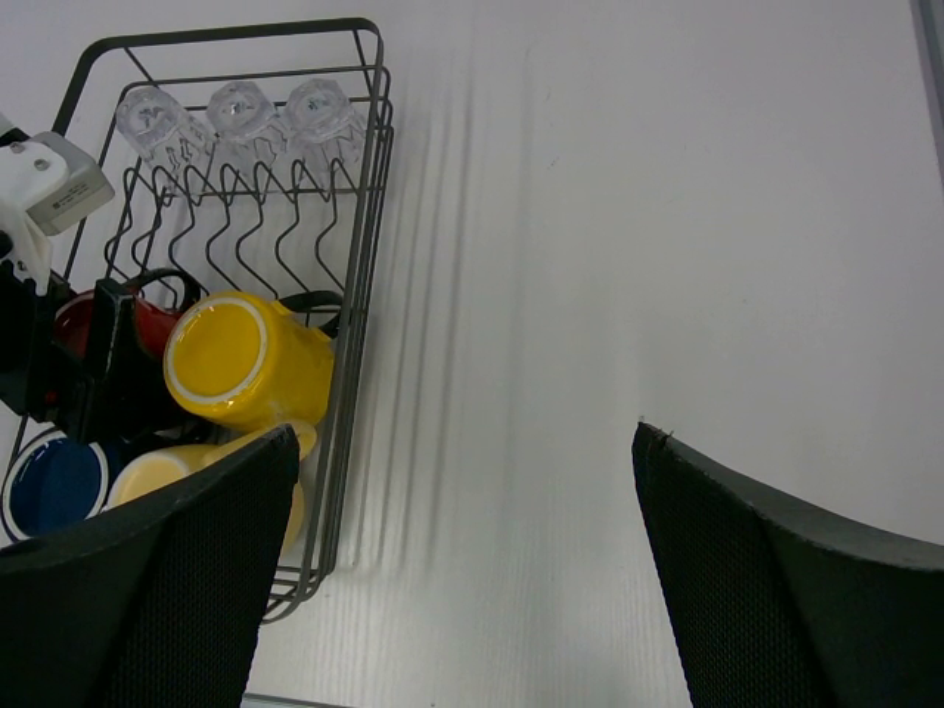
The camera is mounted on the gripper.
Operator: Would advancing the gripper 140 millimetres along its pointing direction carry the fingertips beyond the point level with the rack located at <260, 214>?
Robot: No.
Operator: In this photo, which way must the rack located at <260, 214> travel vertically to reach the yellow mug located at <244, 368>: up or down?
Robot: Down.
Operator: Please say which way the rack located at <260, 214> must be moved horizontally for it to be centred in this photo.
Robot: Right.
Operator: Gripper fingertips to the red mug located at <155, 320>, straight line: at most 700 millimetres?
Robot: Yes.
